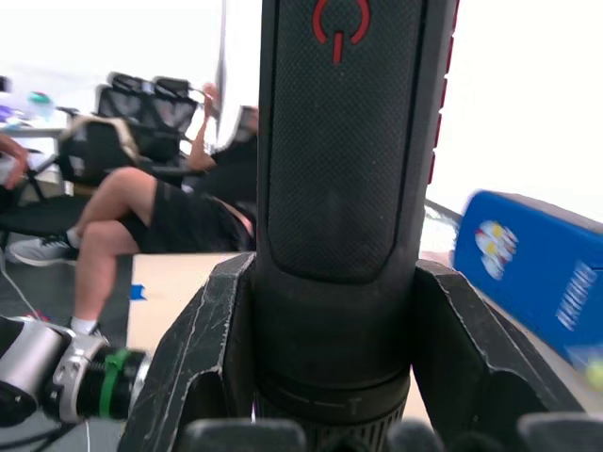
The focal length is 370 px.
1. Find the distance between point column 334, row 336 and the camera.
about 7.2 centimeters
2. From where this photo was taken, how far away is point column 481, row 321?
about 6.3 centimeters
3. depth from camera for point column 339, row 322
about 7.1 centimeters
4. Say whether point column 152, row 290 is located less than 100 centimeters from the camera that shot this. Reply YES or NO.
YES
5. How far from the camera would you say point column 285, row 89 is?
about 6.2 centimeters
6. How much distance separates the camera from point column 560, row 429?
about 4.8 centimeters
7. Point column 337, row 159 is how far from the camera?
about 6.2 centimeters
